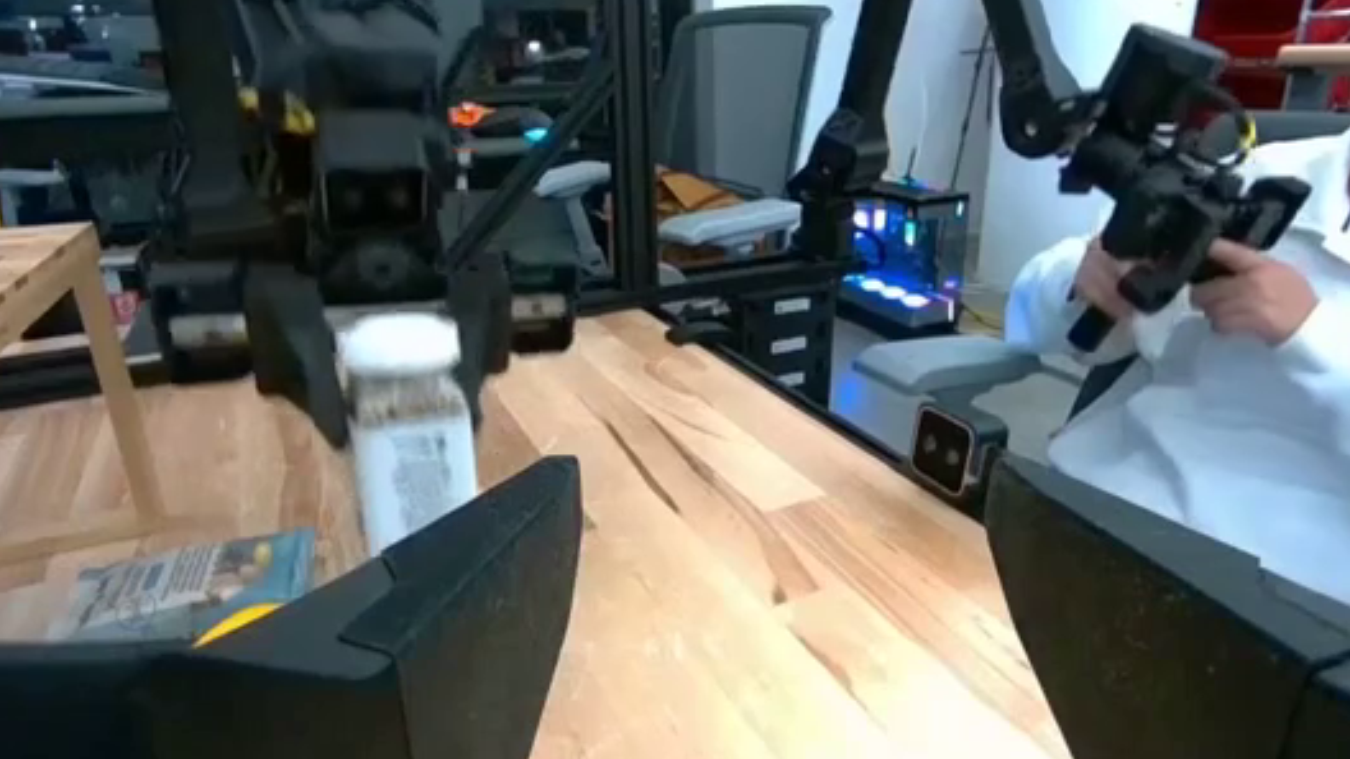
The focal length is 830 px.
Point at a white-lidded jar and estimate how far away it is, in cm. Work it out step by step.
Position in the image: (402, 346)
Endpoints: (350, 437), (472, 423)
Size in the image = √((472 - 350)² + (437 - 423)²) = 123 px
Actual size ≈ 4.5 cm
Depth = focal length · actual size / size in the image = 830 · 4.5 / 123 = 30.4 cm
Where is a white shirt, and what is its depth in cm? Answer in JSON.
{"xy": [1310, 445], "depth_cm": 50.2}
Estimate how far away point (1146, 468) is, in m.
0.580
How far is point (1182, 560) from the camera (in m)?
0.071
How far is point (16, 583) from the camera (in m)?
0.416
